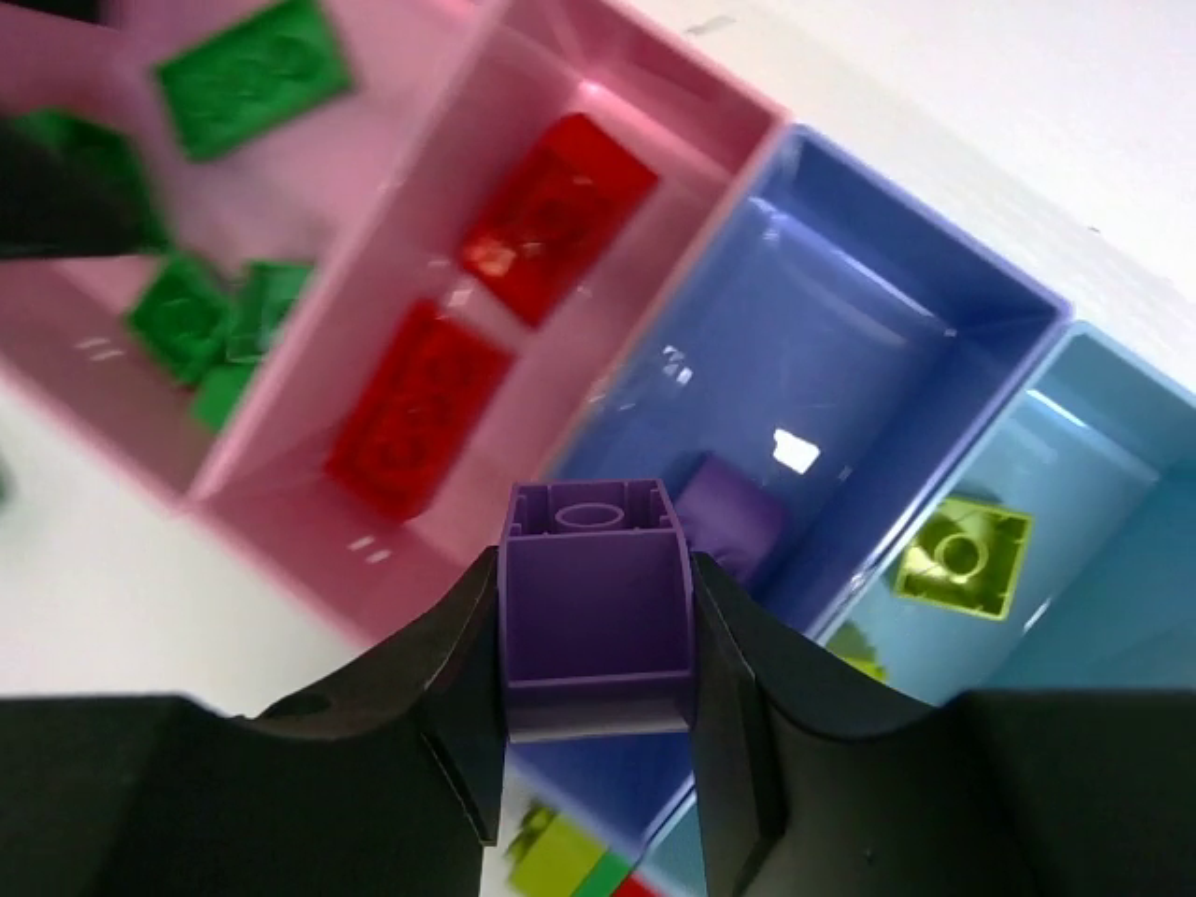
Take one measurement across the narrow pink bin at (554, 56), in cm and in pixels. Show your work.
True size ≈ 16.4 cm
Edge pixels: (299, 588), (663, 36)
Size in pixels = √((663 − 299)² + (588 − 36)²) = 661 px
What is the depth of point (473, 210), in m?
0.222
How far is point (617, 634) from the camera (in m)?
0.117
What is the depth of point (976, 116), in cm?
22.1
